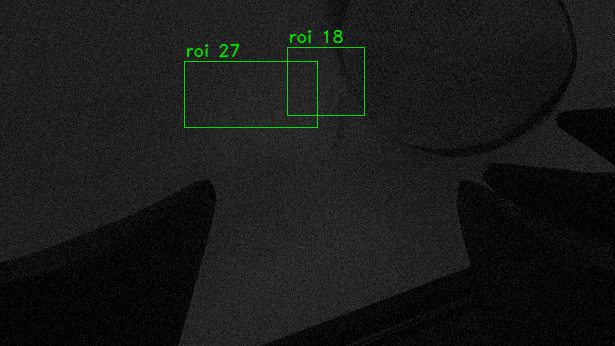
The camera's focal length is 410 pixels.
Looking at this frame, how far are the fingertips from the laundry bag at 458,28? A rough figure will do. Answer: 18 centimeters
